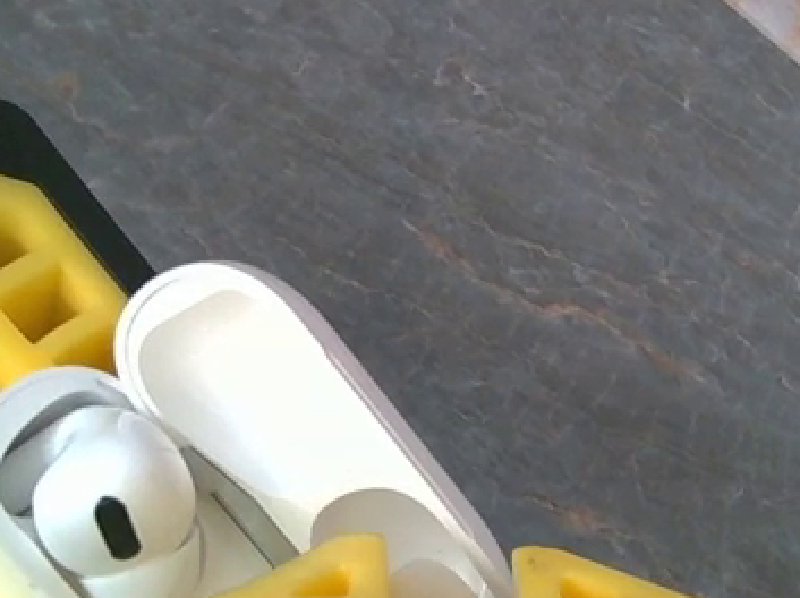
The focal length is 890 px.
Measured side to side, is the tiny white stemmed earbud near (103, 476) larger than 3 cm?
no
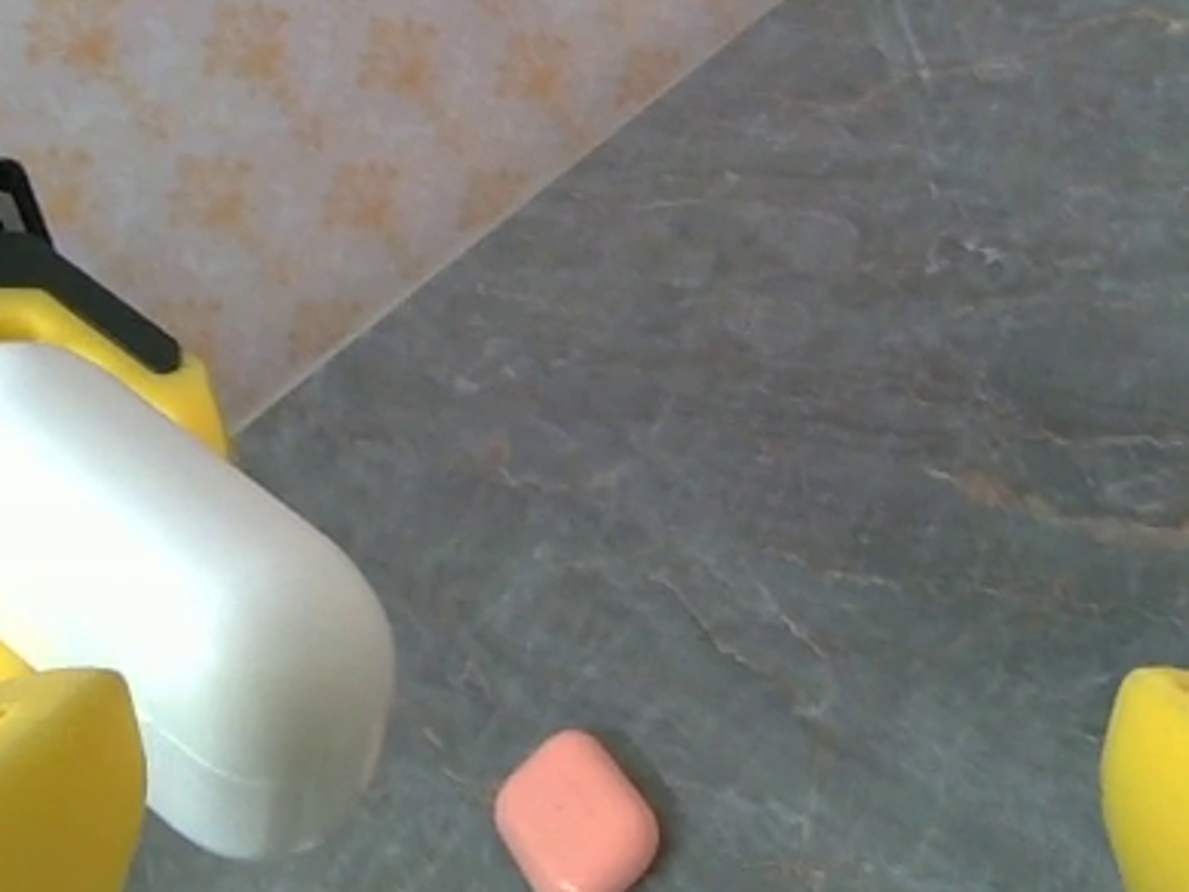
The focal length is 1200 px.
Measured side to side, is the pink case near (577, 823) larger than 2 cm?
yes
